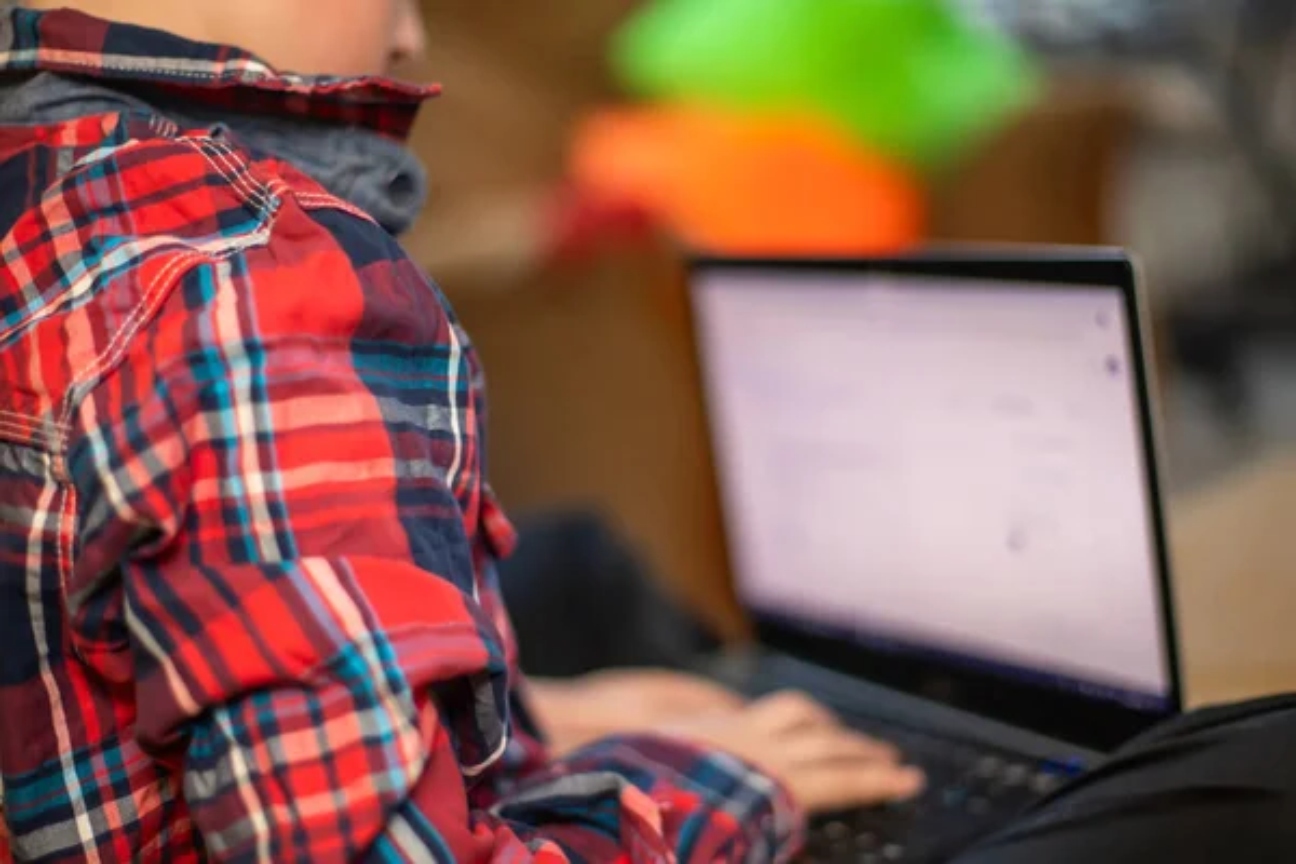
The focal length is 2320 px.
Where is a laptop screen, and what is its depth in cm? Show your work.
Location: (940, 469)
Edge pixels: (694, 297), (1169, 651)
Span in the image = sqrt((1169 - 694)**2 + (651 - 297)**2) = 592 px
Physical span ~ 31.0 cm
Depth = focal length * physical span / span in the image = 2320 * 31.0 / 592 = 121.5 cm
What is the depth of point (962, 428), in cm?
120.0
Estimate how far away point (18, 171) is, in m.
1.004
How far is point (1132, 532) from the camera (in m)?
1.134
